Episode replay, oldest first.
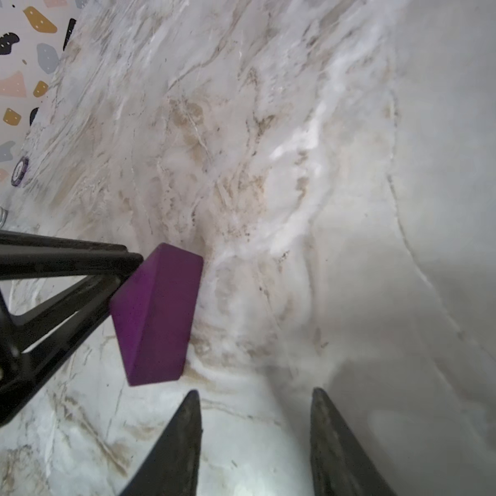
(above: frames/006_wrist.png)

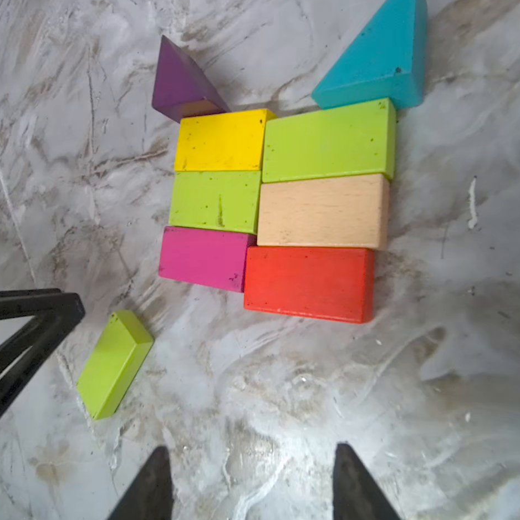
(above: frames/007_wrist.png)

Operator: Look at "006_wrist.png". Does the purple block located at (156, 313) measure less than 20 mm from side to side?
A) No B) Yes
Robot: A
